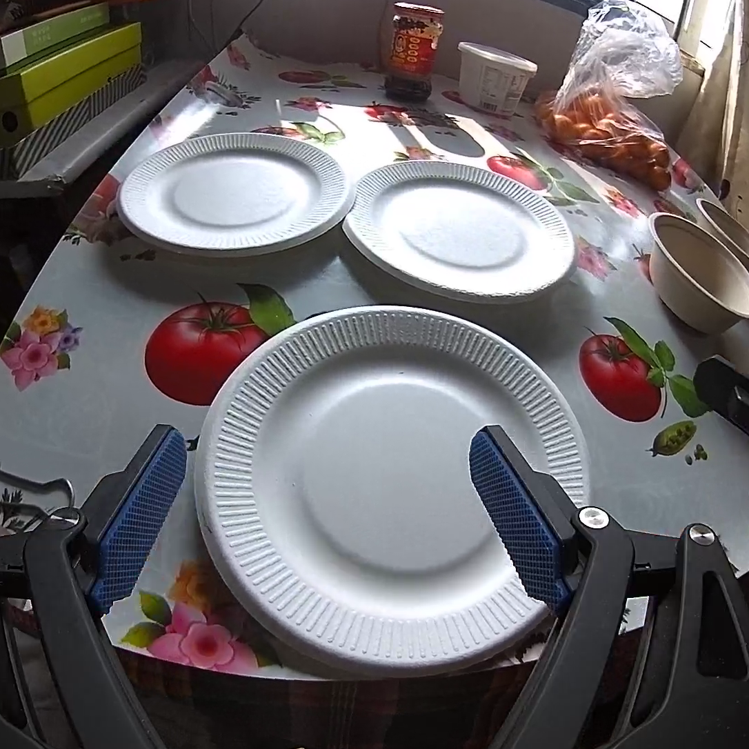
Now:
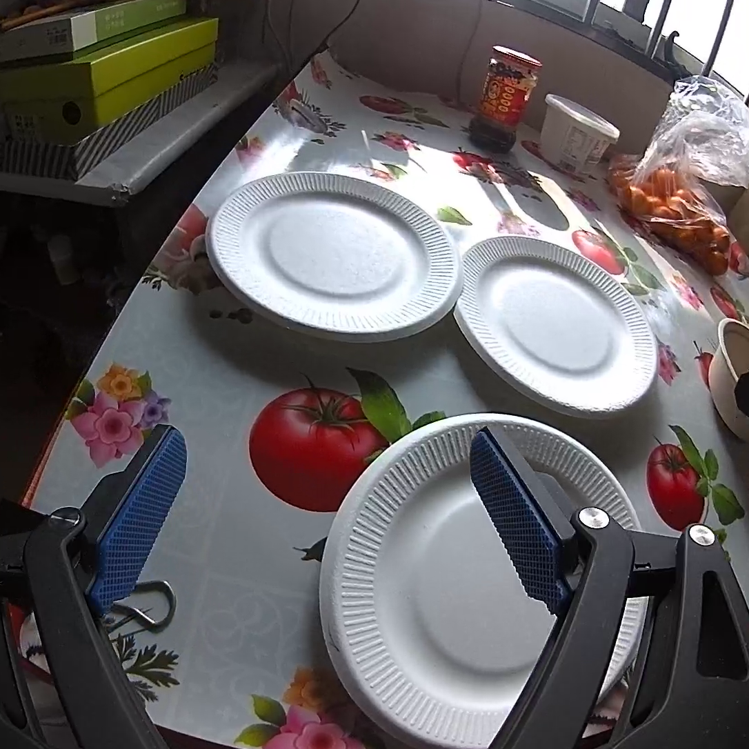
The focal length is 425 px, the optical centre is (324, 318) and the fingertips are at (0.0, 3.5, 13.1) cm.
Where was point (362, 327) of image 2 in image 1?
[248, 244]
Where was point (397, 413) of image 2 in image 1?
[284, 315]
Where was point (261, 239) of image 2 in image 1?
[166, 192]
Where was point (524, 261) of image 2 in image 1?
[427, 181]
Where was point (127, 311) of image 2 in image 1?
[50, 264]
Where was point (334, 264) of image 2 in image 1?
[232, 203]
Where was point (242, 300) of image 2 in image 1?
[144, 239]
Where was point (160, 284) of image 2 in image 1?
[79, 240]
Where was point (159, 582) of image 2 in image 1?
[61, 480]
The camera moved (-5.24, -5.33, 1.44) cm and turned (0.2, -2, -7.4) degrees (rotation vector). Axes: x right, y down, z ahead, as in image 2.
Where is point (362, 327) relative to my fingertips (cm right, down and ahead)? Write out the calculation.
In image 1: (248, 244)
Lens distortion: small
With the camera's turn undone = (248, 244) rotated by (-0.2, 2, 7.4) degrees = (273, 238)
Parallax in x = 273 - 362 = -89 px
Pixels from centre = 273 - 324 = -51 px
Depth = (focal length * move right - pixels from centre * move ahead) / parallax = (425 * (-5.24) - (-51) * 1.44) / (-89) = (-2227 - (-73.44)) / (-89) = -2153.56 / (-89) = 24.2 cm
Right of the camera = (x - centre x) * depth / focal length = (362 - 324) * 24.2 / 425 = 2.2 cm
Down from the camera = (y - centre y) * depth / focal length = (327 - 318) * 24.2 / 425 = 0.5 cm
From the fingertips = (right, down, depth) - fingertips = (2.2, 0.5, 24.2) - (0.0, 3.5, 13.1) = (2.2, -3.0, 11.1) cm
Between the fingers? no
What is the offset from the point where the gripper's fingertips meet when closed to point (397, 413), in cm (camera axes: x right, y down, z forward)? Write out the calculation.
In image 1: (284, 315)
Lens distortion: small
With the camera's turn undone = (284, 315) rotated by (-0.2, 2, 7.4) degrees = (300, 312)
Parallax in y = 312 - 413 = -101 px
Pixels from centre = 312 - 318 = -6 px
Depth = (focal length * move down - pixels from centre * move ahead) / parallax = (425 * (-5.33) - (-6) * 1.44) / (-101) = (-2265.25 - (-8.64)) / (-101) = -2256.61 / (-101) = 22.3 cm
Right of the camera ≈ 4.0 cm
Down from the camera ≈ 5.2 cm
From the fingertips = (right, down, depth) - fingertips = (4.0, 5.2, 22.3) - (0.0, 3.5, 13.1) = (4.0, 1.7, 9.2) cm
Between the fingers? no
